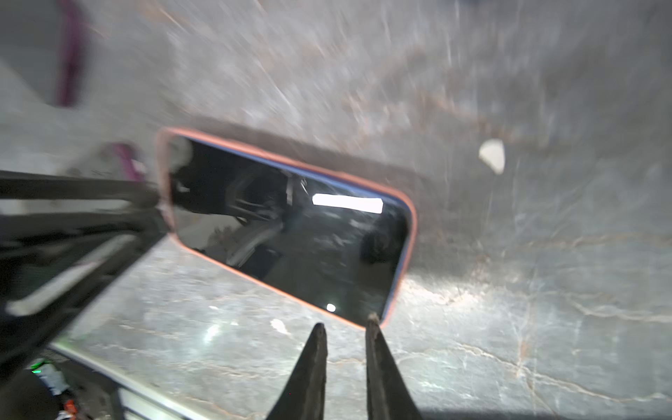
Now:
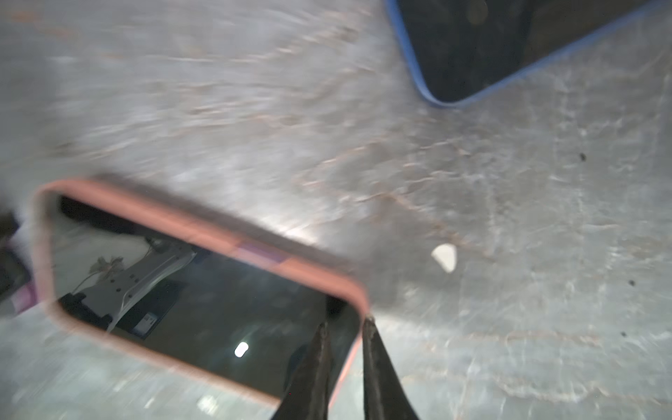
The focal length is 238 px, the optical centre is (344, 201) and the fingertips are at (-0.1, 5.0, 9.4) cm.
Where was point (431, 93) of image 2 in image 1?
out of view
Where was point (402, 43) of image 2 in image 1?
out of view
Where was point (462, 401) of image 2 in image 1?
[527, 323]
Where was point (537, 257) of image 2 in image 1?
[604, 141]
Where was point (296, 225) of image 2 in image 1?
[348, 142]
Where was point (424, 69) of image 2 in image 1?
out of view
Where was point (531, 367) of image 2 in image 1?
[611, 280]
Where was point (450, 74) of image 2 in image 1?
out of view
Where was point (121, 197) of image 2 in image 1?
[213, 135]
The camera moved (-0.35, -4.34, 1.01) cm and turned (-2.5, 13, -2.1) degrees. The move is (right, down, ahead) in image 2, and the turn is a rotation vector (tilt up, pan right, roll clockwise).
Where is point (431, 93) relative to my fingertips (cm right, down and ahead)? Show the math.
Match in image 1: out of view, so can't triangulate
Depth ~ 7.9 cm
Right of the camera ~ 2.8 cm
Down from the camera ~ -3.3 cm
Offset = (right, down, depth) - fingertips = (2.8, -3.3, 7.9) - (-0.1, 5.0, 9.4) = (2.9, -8.3, -1.5) cm
If I closed now, would that point be between the fingertips? no
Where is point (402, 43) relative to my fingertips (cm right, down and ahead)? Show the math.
Match in image 1: out of view, so can't triangulate
Depth ~ 7.7 cm
Right of the camera ~ 1.9 cm
Down from the camera ~ -4.8 cm
Offset = (right, down, depth) - fingertips = (1.9, -4.8, 7.7) - (-0.1, 5.0, 9.4) = (2.0, -9.8, -1.7) cm
If I closed now, would that point be between the fingertips? no
